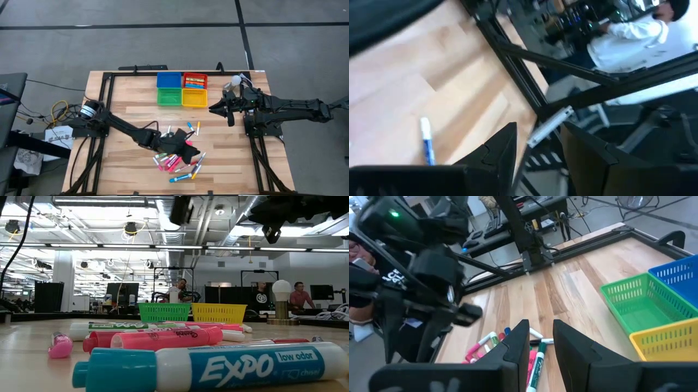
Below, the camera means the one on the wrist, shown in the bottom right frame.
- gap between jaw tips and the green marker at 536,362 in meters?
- 0.286 meters.
